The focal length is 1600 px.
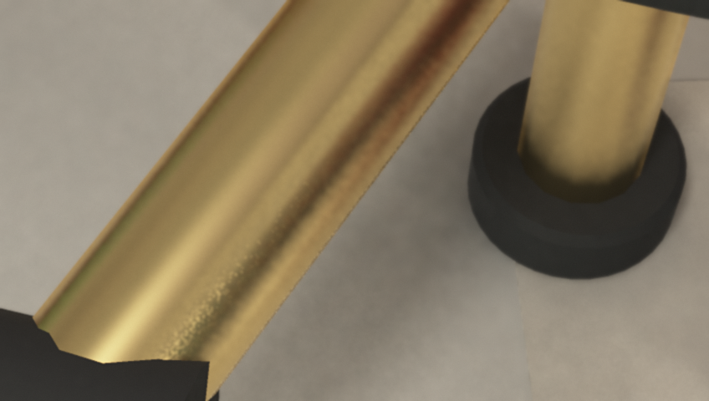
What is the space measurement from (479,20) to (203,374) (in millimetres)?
139

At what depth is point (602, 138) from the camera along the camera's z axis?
64.4cm

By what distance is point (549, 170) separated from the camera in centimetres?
67.4

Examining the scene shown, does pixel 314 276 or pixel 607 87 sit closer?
pixel 607 87

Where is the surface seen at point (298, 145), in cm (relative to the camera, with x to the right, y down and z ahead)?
(-1.6, -1.6, 45.7)

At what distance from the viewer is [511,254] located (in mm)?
703

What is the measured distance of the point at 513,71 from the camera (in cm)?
76.9

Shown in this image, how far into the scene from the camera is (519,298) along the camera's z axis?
2.302ft

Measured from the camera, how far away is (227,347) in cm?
45.1

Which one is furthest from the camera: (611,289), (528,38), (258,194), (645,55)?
(528,38)

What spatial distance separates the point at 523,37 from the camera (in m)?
0.78

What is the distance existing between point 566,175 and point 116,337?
0.937 ft

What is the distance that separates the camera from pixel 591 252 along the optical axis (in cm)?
68.1

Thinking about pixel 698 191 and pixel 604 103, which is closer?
pixel 604 103

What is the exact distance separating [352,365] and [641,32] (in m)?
0.20

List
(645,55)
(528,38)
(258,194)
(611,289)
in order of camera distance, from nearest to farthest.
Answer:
(258,194), (645,55), (611,289), (528,38)

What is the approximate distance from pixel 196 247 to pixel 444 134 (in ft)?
1.05

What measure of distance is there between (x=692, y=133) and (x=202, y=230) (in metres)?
0.37

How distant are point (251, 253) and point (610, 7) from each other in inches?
7.67

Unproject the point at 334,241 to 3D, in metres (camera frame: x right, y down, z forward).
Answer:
(-0.009, 0.019, 0.716)

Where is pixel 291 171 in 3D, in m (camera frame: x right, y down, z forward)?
(-0.018, -0.008, 0.455)

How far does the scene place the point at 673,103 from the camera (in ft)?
2.49

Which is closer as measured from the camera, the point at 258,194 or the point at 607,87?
the point at 258,194
